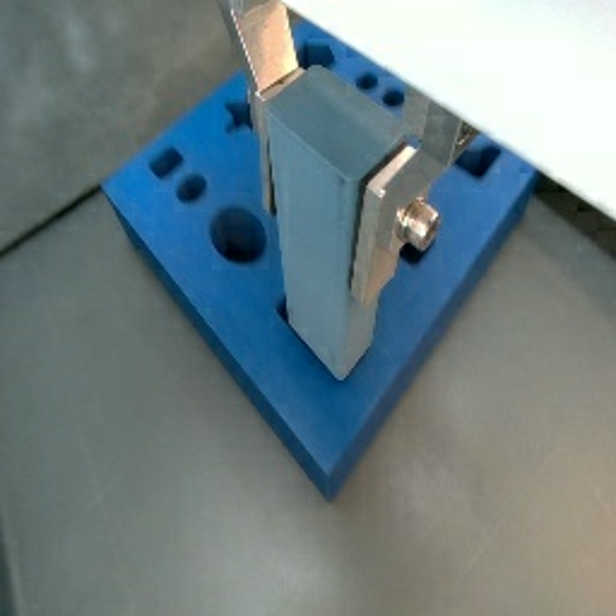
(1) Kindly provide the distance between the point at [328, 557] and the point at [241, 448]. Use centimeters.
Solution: 7.0cm
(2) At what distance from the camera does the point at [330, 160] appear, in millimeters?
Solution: 115mm
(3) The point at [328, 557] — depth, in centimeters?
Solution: 20.5cm
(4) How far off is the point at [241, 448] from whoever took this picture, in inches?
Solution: 9.3in
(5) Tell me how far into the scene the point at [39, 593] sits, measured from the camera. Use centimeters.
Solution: 21.1cm
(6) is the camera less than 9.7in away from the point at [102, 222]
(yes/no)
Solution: no
